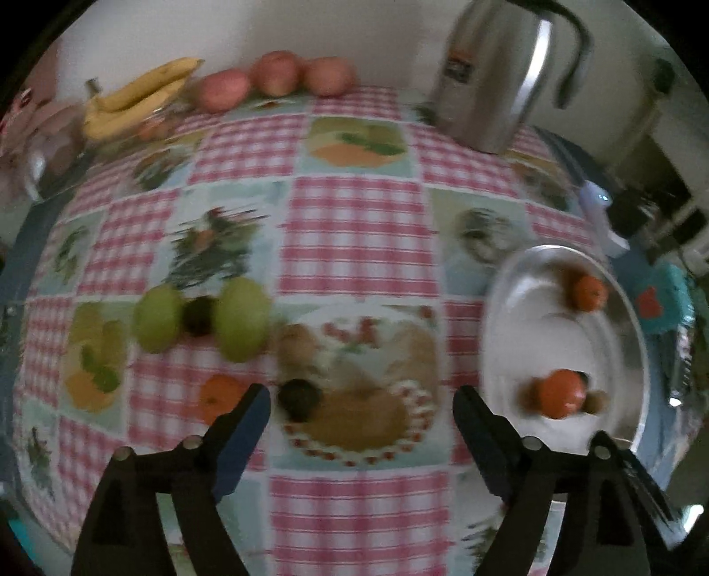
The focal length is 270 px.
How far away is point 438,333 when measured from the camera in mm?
193

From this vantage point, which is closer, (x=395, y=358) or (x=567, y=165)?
(x=395, y=358)

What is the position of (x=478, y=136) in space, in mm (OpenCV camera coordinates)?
(149, -219, 264)

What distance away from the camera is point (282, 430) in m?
0.16

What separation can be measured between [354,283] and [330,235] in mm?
47

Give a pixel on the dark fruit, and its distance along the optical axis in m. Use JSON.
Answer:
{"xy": [299, 399], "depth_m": 0.154}

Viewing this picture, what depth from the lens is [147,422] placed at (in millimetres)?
148

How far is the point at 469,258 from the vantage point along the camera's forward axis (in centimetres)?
21.8

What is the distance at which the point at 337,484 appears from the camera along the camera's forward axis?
15.2 centimetres

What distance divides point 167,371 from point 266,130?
0.28 m

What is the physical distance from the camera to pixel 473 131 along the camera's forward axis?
0.26 m

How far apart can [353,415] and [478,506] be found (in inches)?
4.72

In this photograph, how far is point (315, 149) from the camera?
249 mm

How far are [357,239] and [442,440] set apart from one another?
0.541 ft

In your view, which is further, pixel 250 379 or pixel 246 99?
pixel 246 99

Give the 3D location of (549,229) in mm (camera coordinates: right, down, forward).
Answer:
(217, -94, 245)

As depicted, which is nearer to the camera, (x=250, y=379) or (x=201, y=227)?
(x=250, y=379)

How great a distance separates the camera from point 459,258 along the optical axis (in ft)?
0.71
